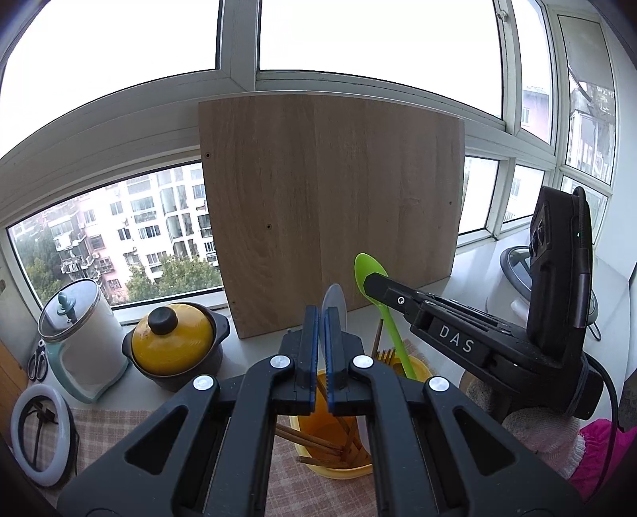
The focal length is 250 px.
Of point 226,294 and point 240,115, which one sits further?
point 226,294

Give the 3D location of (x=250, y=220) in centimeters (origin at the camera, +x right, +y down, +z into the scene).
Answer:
(-10.5, -4.7, 36.1)

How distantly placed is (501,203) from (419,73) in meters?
0.593

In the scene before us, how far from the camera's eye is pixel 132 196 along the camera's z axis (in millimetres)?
365

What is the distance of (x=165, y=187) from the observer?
38.8 cm

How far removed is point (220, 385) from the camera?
0.069 metres

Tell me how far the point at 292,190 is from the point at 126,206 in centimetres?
33.8

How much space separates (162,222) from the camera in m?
0.416

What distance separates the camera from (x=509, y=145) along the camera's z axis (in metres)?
0.591

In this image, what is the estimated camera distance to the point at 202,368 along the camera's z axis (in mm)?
300

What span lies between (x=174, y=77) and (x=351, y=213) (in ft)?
1.243

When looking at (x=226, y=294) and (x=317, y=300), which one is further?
(x=317, y=300)

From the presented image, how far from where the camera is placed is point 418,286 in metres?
0.566

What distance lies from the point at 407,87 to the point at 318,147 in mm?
308

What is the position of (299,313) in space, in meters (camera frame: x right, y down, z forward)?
(-0.039, 0.119, 0.458)

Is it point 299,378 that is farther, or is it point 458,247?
point 458,247

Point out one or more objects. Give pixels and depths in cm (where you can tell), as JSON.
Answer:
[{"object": "green spoon", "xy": [368, 265], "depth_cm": 18.6}, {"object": "white canister", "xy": [82, 342]}, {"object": "yellow utensil holder", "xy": [418, 368]}, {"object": "large wooden board", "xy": [331, 207], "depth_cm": 40.4}, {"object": "yellow lidded pot", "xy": [173, 346], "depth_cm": 29.0}, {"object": "ring light", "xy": [40, 434]}]

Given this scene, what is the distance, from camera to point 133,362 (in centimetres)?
26.8
